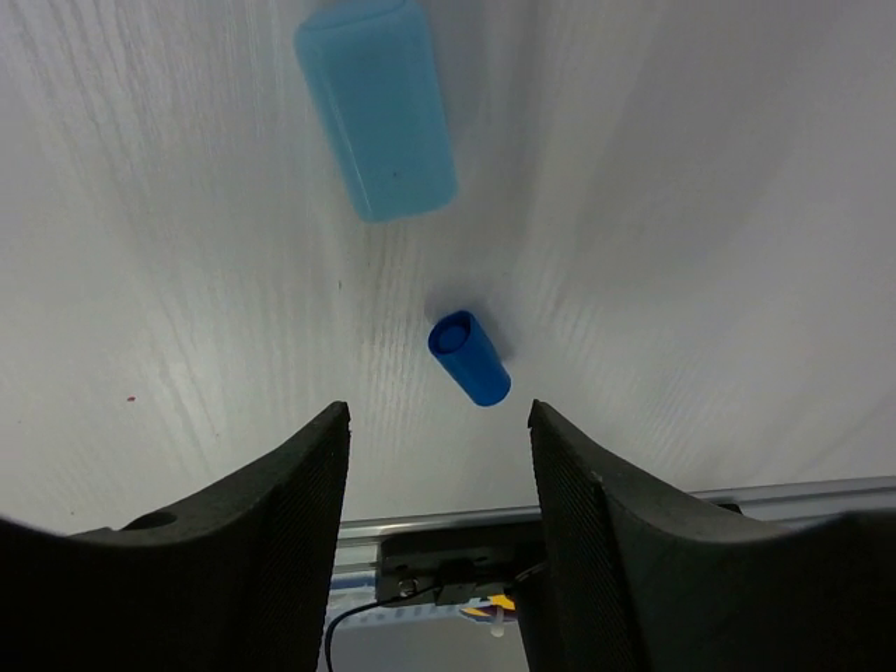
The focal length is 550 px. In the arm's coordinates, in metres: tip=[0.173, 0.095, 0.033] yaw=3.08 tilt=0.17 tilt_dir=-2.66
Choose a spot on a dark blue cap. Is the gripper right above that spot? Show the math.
Dark blue cap: pixel (462, 346)
Where the gripper would land: (428, 357)
Offset right in the image ≈ 0.010 m
Offset up in the image ≈ 0.007 m
Image right, in the arm's axes = (cos(yaw), sin(yaw)) = (cos(3.08), sin(3.08)) = (-0.998, 0.062)
Image up, in the arm's axes = (-sin(yaw), cos(yaw)) = (-0.062, -0.998)
Move = offset right · image right + offset up · image up = 0.010 · (-0.998, 0.062) + 0.007 · (-0.062, -0.998) = (-0.010, -0.006) m
New position = tip + move = (0.173, 0.095) + (-0.010, -0.006) = (0.163, 0.089) m
Distance to move = √((-0.010)² + (-0.006)²) = 0.012 m
Lined up (within 0.02 m)? 0.012 < 0.02, so yes
